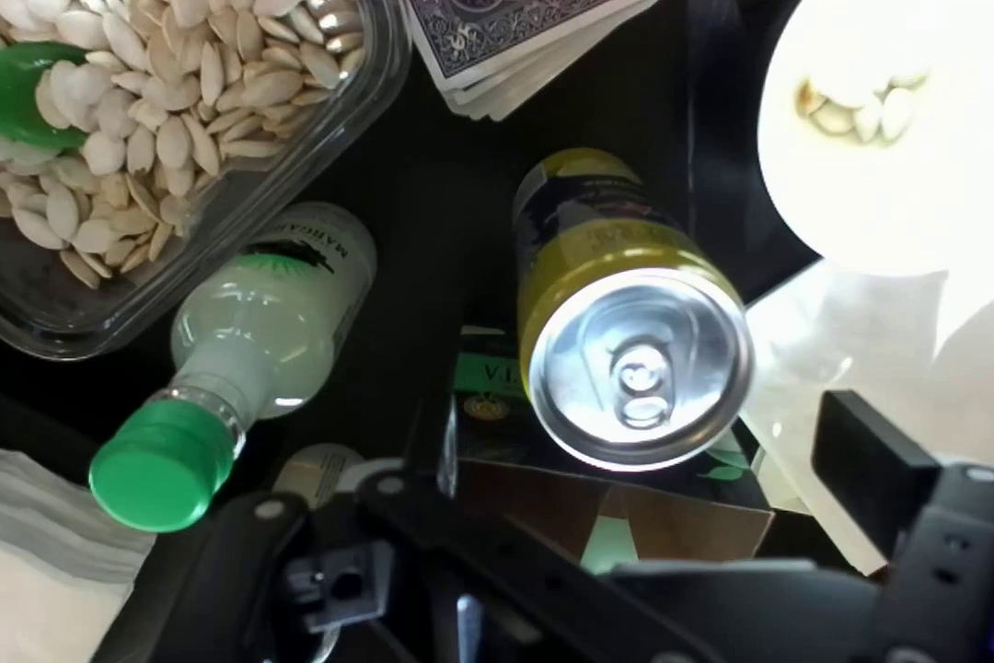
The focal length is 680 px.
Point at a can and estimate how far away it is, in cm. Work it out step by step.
Location: (637, 348)
Edges: (517, 314), (740, 302)
Size in pixels = √((740 − 517)² + (314 − 302)²) = 223 px
True size ≈ 5.4 cm
Distance = focal length × true size / size in pixels = 680 × 5.4 / 223 = 16.5 cm
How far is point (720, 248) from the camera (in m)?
0.30
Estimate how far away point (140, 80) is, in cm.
22.4
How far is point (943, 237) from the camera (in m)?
0.24
